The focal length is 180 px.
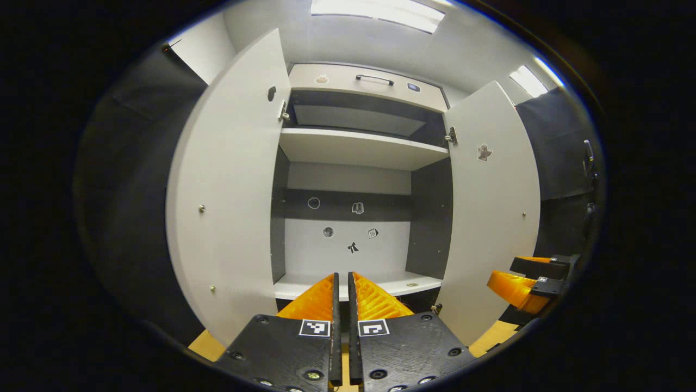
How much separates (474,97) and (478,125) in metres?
0.090

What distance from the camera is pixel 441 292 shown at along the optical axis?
39.3 cm

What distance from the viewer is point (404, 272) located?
635 millimetres

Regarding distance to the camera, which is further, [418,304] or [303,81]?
[418,304]

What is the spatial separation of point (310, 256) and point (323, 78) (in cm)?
67.6

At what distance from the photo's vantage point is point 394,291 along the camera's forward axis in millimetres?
393

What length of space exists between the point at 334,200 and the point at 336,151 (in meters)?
0.229

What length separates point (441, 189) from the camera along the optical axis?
0.481m

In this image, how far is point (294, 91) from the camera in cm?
36.1

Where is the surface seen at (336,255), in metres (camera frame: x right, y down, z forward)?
(-0.039, 0.246, 0.635)

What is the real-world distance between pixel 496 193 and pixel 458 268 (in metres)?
0.240

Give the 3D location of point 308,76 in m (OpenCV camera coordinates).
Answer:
(-0.105, -0.376, 0.354)

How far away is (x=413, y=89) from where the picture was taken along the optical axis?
0.406 meters

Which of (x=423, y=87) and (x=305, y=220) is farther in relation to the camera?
(x=305, y=220)

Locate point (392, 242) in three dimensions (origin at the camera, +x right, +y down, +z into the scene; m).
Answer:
(0.187, 0.201, 0.672)

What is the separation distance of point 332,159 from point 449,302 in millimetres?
637

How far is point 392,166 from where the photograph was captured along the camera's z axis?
629mm

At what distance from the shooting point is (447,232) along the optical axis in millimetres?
435

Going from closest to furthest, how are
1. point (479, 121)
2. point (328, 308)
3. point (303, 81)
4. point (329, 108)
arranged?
point (328, 308) < point (479, 121) < point (303, 81) < point (329, 108)

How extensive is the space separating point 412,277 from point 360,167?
50.5 centimetres

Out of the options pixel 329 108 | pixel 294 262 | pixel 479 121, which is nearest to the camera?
pixel 479 121

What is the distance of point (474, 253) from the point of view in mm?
307
